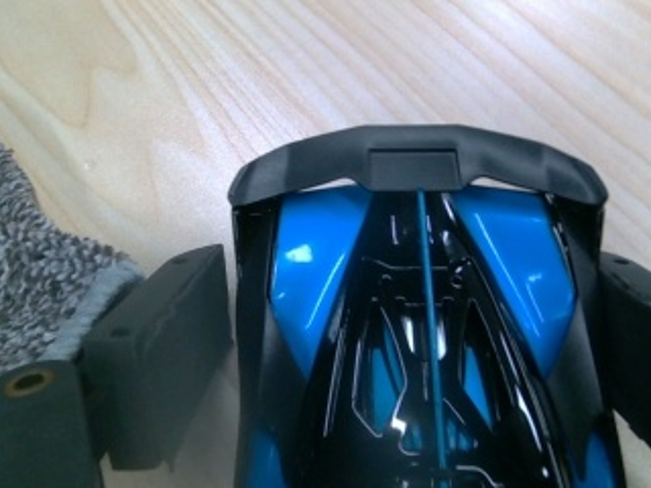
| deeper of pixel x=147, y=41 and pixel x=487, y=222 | pixel x=147, y=41 |
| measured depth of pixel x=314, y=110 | 13 cm |
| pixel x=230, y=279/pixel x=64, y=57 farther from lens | pixel x=64, y=57 |
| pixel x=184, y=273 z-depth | 8 cm |
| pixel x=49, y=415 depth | 5 cm |
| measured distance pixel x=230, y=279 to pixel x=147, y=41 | 9 cm |
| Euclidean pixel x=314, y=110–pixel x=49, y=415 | 10 cm |
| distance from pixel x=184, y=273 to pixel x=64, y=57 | 11 cm |
